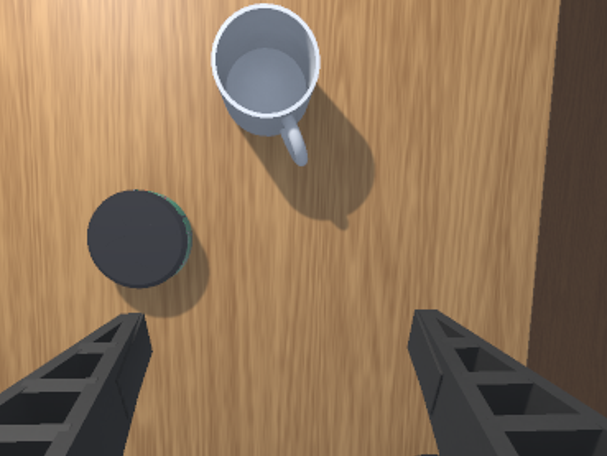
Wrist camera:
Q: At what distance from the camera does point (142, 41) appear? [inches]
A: It's about 16.1 inches away.
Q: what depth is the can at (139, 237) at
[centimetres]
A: That's 38.1 centimetres.
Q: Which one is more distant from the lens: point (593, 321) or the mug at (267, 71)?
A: Point (593, 321) sits farther back.
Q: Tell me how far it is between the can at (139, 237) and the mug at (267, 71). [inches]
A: Somewhere around 7.3 inches.
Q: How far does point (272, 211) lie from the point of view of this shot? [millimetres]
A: Around 424 millimetres.
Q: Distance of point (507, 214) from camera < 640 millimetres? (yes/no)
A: yes
